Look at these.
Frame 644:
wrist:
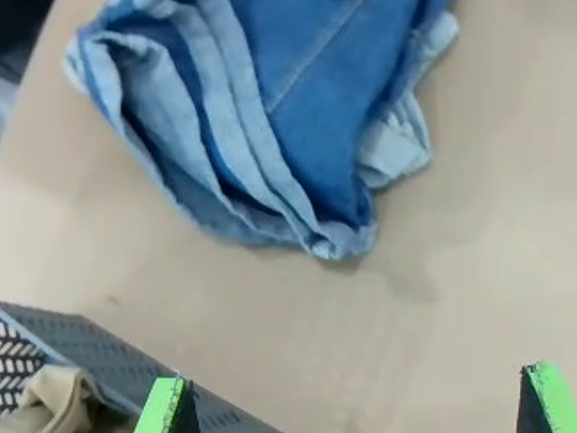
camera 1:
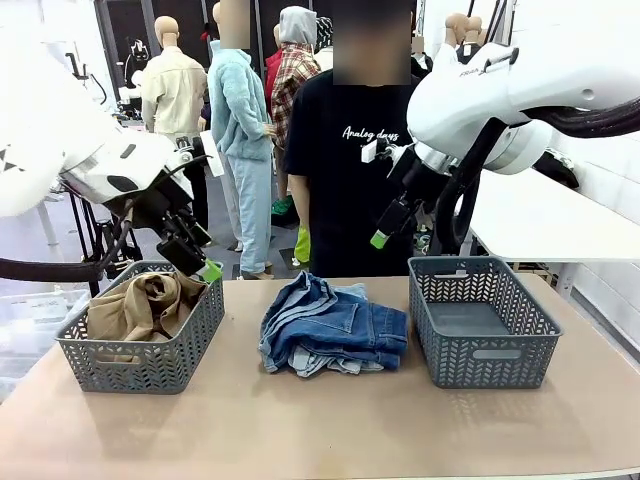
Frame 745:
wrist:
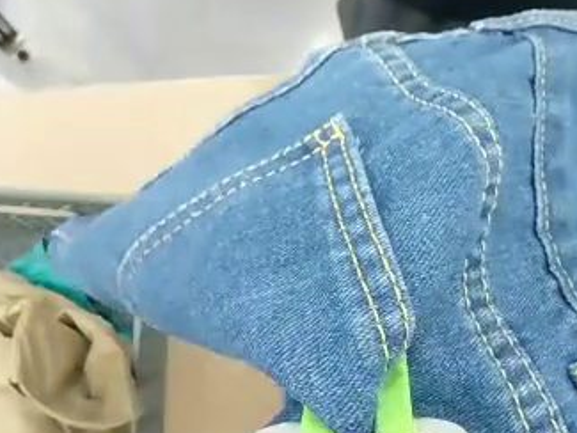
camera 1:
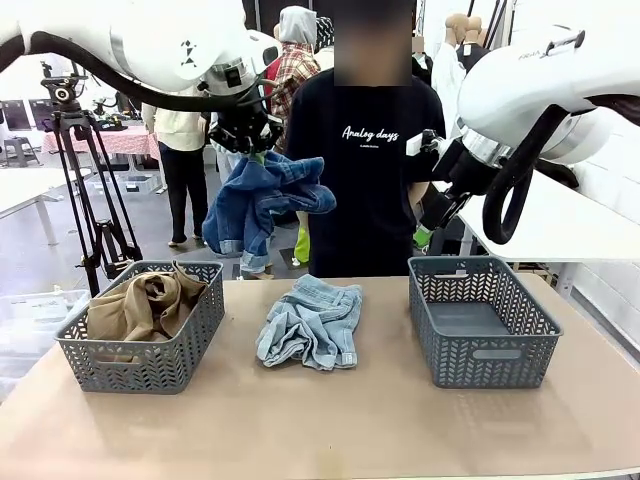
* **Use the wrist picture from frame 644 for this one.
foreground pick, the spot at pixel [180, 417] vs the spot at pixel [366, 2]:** the spot at pixel [180, 417]
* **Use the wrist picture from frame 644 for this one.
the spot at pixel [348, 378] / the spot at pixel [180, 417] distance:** 338 mm
